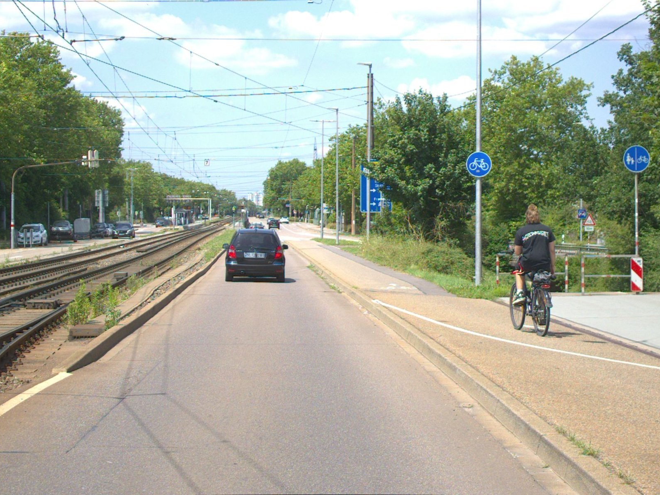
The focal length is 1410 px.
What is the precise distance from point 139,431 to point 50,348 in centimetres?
800

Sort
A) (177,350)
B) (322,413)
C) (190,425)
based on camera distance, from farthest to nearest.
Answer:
(177,350) > (322,413) > (190,425)

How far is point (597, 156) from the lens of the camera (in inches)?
1770

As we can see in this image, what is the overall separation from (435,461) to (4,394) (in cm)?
440

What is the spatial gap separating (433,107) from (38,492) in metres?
43.4

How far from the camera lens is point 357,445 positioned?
9873 millimetres

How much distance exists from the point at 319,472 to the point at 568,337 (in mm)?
11205

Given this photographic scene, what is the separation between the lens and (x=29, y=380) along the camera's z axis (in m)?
14.1

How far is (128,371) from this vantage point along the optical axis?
1508 cm

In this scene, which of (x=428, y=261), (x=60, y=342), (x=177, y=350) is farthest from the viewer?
(x=428, y=261)

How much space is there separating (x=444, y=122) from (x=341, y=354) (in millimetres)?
34392

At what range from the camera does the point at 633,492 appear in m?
7.51

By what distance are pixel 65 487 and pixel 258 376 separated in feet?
21.9

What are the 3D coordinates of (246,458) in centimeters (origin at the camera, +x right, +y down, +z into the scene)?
(-54, 135, 910)

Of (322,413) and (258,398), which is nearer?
(322,413)

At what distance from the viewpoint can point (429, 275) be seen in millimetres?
39361

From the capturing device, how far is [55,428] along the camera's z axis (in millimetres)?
10390

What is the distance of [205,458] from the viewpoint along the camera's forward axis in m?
9.20

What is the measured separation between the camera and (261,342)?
1901 centimetres

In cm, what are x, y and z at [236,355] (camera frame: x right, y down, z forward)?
(-114, 130, 1715)

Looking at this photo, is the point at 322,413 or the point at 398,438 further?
the point at 322,413

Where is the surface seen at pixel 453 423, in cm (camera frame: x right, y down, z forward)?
(97, 137, 1109)
